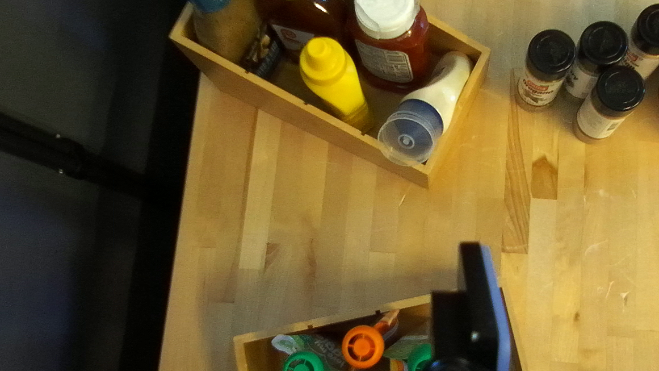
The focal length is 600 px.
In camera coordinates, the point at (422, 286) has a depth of 24.4 in.
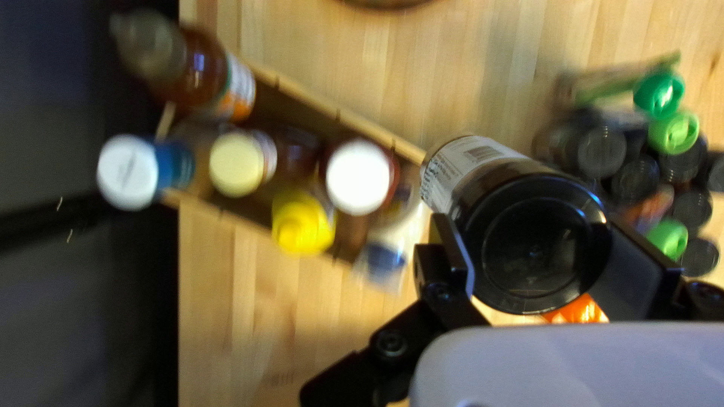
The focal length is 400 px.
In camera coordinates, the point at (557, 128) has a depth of 16.7 in.
